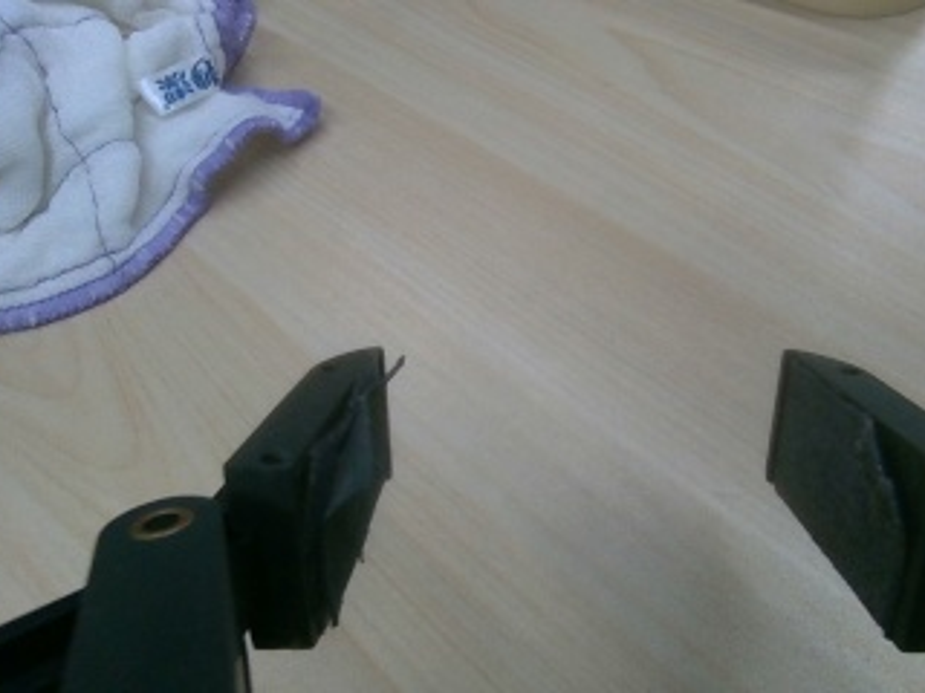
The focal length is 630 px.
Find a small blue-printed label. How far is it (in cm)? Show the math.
Pixel: (183, 82)
Endpoints: (145, 100), (214, 71)
Span in pixels = sqrt((214 - 145)^2 + (100 - 71)^2) = 75 px
True span: about 2.3 cm
Depth = focal length * true span / span in pixels = 630 * 2.3 / 75 = 19.3 cm
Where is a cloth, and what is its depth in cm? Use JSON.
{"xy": [79, 119], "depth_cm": 18.0}
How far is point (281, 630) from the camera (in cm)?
6.9
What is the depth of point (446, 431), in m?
0.146
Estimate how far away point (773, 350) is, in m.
0.149
